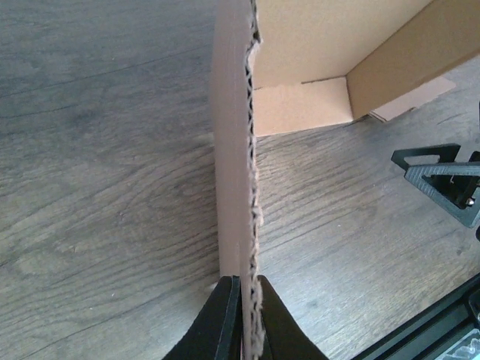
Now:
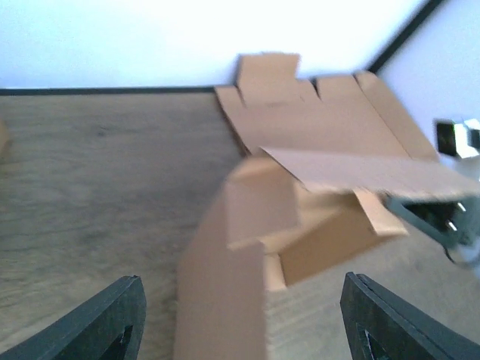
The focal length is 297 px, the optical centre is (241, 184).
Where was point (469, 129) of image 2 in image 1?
out of view
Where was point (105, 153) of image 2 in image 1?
[81, 12]
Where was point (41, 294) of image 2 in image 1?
[37, 182]
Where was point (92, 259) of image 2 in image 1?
[87, 142]
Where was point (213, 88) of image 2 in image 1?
out of view
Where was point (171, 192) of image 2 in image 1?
[172, 59]
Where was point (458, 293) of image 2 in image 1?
out of view
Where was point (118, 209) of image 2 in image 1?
[108, 83]
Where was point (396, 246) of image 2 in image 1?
[453, 117]
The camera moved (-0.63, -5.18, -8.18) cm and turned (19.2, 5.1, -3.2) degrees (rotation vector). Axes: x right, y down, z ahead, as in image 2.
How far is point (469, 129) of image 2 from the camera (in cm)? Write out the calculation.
Same point in image 1: out of view, so can't triangulate
Estimated depth ≈ 30.5 cm
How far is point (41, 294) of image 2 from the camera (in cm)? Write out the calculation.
Same point in image 1: (37, 182)
Lens distortion: small
With the camera's turn undone = (37, 182) rotated by (-19.2, -5.1, 3.2) degrees = (-19, 275)
Shift in x = -19 − 41 = -60 px
Pixels from centre = -19 − 241 = -260 px
Depth = (focal length × move right − pixels from centre × move ahead) / shift = (297 × (-0.63) − (-260) × (-8.18)) / (-60) = (-187.11 − 2126.8) / (-60) = -2313.91 / (-60) = 38.6 cm
